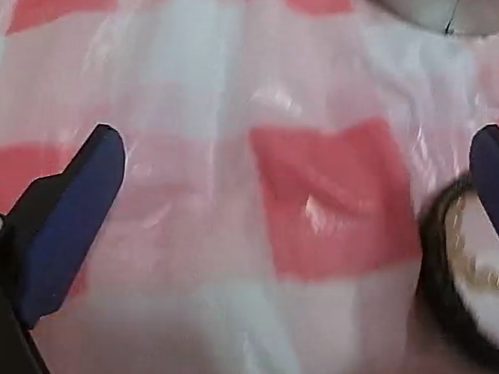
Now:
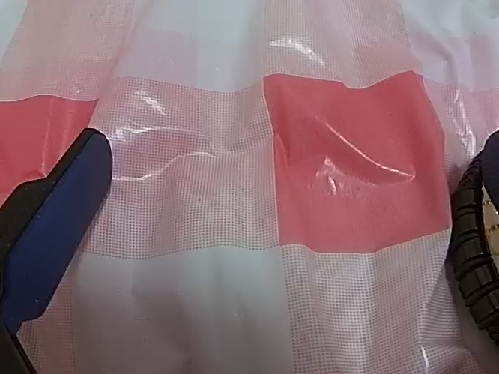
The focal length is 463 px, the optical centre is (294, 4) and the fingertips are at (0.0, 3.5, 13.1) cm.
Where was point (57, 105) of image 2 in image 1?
[46, 151]
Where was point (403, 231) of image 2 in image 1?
[380, 262]
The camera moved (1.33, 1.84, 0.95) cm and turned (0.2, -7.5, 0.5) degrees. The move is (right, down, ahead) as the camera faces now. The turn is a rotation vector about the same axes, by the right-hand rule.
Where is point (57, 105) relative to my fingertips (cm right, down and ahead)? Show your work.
In image 1: (46, 151)
Lens distortion: too large to triangulate
Depth by eye ≈ 13.8 cm
Right of the camera ≈ -7.9 cm
Down from the camera ≈ 3.4 cm
Offset = (right, down, depth) - fingertips = (-7.9, 3.4, 13.8) - (0.0, 3.5, 13.1) = (-7.9, -0.1, 0.7) cm
If I closed now, would that point be between the fingertips? no
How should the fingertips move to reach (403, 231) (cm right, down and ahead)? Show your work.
In image 1: (380, 262)
Lens distortion: large, but it has little effect on this depth
Corrected for the turn = (380, 262) rotated by (-0.2, 7.5, -0.5) degrees = (447, 272)
Disparity in x = 447 - 403 = 44 px
Pixels from centre = 447 - 294 = 153 px
Depth = (focal length · move right - pixels from centre · move ahead) / disparity = (463 · 1.33 - 153 · 0.95) / 44 = (615.79 - 145.35) / 44 = 470.44 / 44 = 10.7 cm
Right of the camera ≈ 2.8 cm
Down from the camera ≈ 5.9 cm
Offset = (right, down, depth) - fingertips = (2.8, 5.9, 10.7) - (0.0, 3.5, 13.1) = (2.8, 2.4, -2.4) cm
If I closed now, would that point be between the fingertips? maybe
